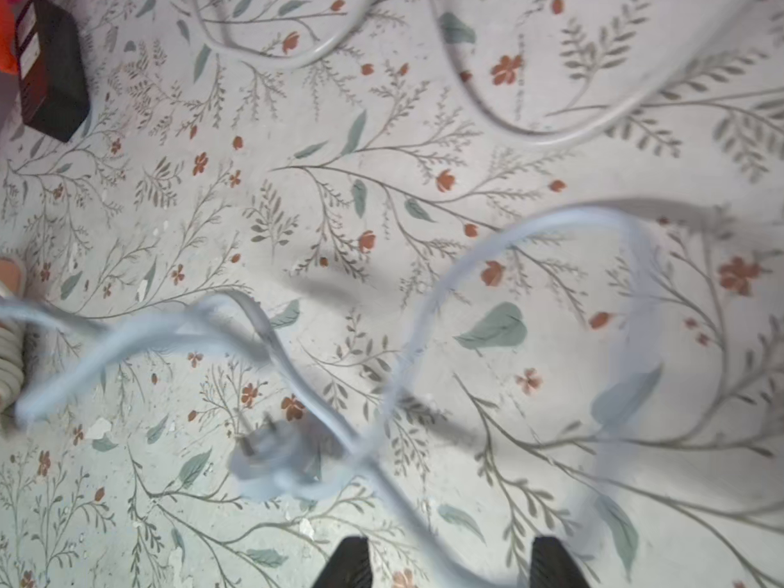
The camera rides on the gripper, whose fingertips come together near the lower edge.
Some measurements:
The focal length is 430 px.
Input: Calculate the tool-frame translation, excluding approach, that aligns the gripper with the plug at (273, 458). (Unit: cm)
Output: 9.2 left, 7.0 down
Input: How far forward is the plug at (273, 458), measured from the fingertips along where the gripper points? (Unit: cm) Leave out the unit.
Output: 10.4
